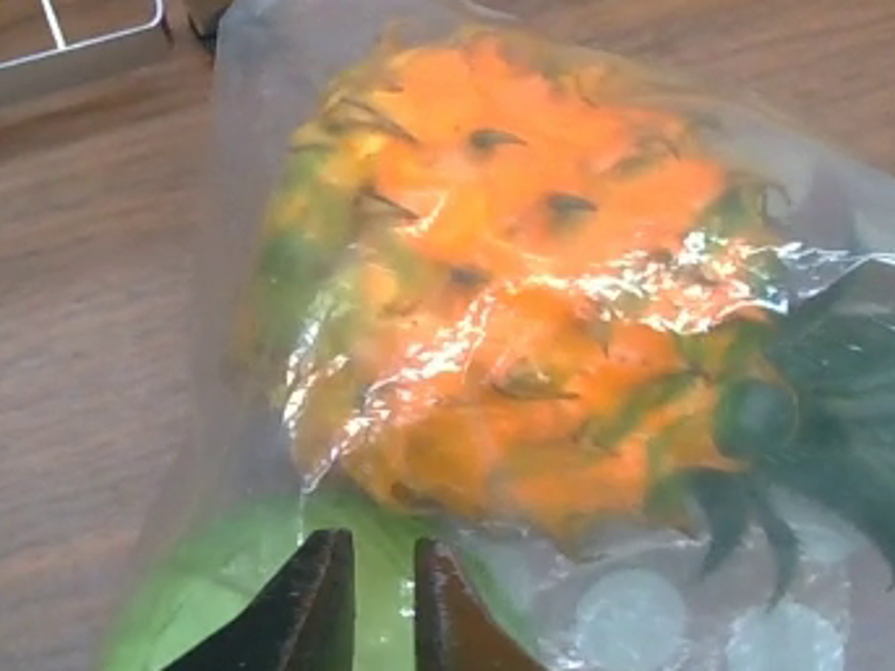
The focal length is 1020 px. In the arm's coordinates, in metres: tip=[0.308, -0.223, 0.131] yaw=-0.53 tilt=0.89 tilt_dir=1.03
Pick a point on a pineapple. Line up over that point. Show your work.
Pineapple: pixel (502, 306)
Spot straight below the gripper: (390, 531)
Gap right in the picture ≈ 0.021 m
Gap up in the picture ≈ 0.042 m
Picture right, in the arm's axes = (cos(yaw), sin(yaw)) = (cos(-0.53), sin(-0.53)) = (0.863, -0.506)
Picture up, in the arm's axes = (-sin(yaw), cos(yaw)) = (0.506, 0.863)
Move = gap right × picture right + gap up × picture up = 0.021 × (0.863, -0.506) + 0.042 × (0.506, 0.863) = (0.039, 0.026) m
Target = tip + move = (0.308, -0.223) + (0.039, 0.026) = (0.347, -0.197) m
Distance to move = √(0.039² + 0.026²) = 0.047 m
Lined up already (within 0.02 m)? 0.047 ≥ 0.02, so no
